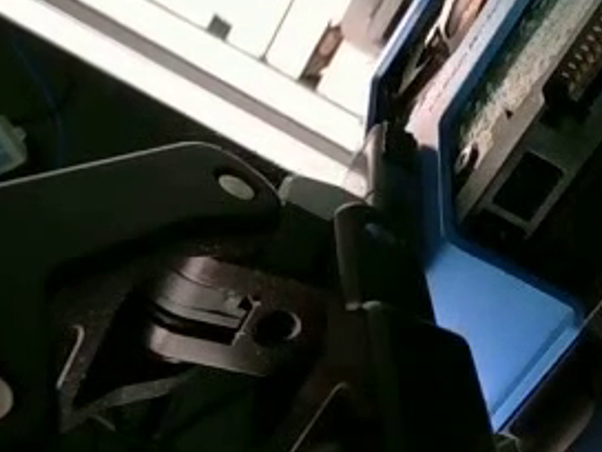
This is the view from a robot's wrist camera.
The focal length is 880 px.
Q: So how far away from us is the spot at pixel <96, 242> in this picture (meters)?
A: Approximately 0.093 m.
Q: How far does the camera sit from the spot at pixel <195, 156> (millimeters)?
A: 115 mm or so.
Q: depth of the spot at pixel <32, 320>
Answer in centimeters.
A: Around 7.9 cm.
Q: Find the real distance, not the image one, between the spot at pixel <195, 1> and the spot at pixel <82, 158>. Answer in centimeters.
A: The distance is about 102.2 cm.
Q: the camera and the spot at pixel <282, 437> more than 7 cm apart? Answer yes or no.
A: yes
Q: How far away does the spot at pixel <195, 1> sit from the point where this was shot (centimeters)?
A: It's about 35.1 cm away.
